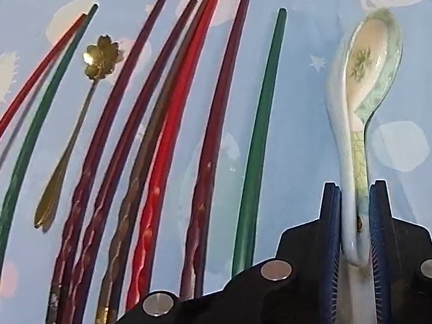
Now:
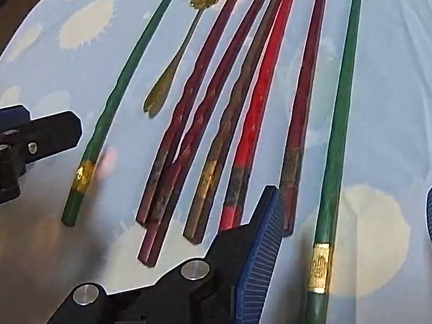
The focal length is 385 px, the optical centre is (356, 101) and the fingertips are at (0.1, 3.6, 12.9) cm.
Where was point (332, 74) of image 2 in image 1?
[233, 193]
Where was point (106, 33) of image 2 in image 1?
[5, 103]
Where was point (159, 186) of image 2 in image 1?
out of view
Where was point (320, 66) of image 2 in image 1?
[219, 181]
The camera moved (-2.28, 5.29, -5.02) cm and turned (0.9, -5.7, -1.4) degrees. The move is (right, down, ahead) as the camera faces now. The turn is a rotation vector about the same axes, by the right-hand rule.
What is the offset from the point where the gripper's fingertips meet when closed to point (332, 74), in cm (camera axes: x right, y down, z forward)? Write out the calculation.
Match in image 1: (233, 193)
Lens distortion: noticeable, but triangulation still works here
Corrected for the turn = (233, 193) rotated by (-0.9, 5.7, 1.4) degrees = (271, 194)
Disparity in y = 194 − 74 = 120 px
Pixels from centre = 194 − 101 = 93 px
Depth = (focal length × move down − pixels from centre × move ahead) / disparity = (385 × 5.29 − 93 × (-5.02)) / 120 = (2036.65 − (-466.86)) / 120 = 2503.51 / 120 = 20.9 cm
Right of the camera = (x − centre x) × depth / focal length = (332 − 356) × 20.9 / 385 = -1.3 cm
Down from the camera = (y − centre y) × depth / focal length = (74 − 101) × 20.9 / 385 = -1.5 cm
Offset = (right, down, depth) − fingertips = (-1.3, -1.5, 20.9) − (0.1, 3.6, 12.9) = (-1.4, -5.1, 8.0) cm
Between the fingers? no
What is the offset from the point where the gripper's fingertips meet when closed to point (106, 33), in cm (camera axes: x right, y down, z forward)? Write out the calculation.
Match in image 1: (5, 103)
Lens distortion: too large to triangulate
Depth by eye ≈ 25.2 cm
Right of the camera ≈ -19.6 cm
Down from the camera ≈ -5.3 cm
Offset = (right, down, depth) − fingertips = (-19.6, -5.3, 25.2) − (0.1, 3.6, 12.9) = (-19.7, -8.9, 12.3) cm
Between the fingers? no
